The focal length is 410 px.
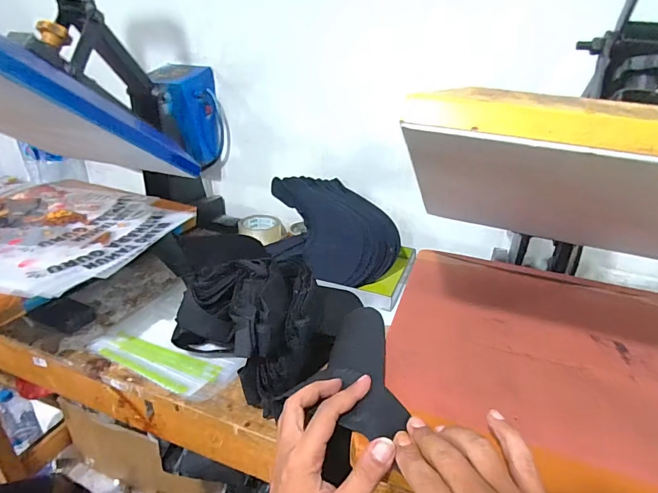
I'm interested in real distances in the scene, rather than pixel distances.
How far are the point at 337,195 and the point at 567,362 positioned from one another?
512mm

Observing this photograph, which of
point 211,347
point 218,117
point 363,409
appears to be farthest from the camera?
point 218,117

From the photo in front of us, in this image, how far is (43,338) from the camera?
2.150 ft

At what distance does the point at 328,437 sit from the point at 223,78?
81.8cm

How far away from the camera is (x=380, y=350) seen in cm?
43.1

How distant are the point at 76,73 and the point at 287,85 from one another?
0.392 metres

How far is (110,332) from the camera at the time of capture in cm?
66.8

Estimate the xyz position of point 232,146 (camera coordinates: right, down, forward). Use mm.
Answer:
(-228, -238, 975)

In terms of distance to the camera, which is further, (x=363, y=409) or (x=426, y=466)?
(x=363, y=409)

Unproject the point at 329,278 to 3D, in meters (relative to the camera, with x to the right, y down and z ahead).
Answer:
(0.002, 0.064, 0.814)

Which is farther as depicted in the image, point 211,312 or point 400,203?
point 400,203

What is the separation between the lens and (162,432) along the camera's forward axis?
616mm

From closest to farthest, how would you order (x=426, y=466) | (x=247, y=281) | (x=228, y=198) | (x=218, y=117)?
(x=426, y=466) → (x=247, y=281) → (x=218, y=117) → (x=228, y=198)

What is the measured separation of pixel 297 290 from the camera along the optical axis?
58.6 cm

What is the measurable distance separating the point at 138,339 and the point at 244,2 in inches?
27.27

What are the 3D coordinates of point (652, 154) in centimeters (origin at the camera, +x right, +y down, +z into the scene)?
(18.3, -5.2, 22.6)

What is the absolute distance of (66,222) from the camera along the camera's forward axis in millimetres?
706

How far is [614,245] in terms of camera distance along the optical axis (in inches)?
19.49

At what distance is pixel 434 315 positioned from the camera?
0.492m

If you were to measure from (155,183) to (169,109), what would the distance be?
6.74 inches

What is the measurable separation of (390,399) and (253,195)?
0.737 meters

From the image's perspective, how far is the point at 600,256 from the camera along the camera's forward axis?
0.760m
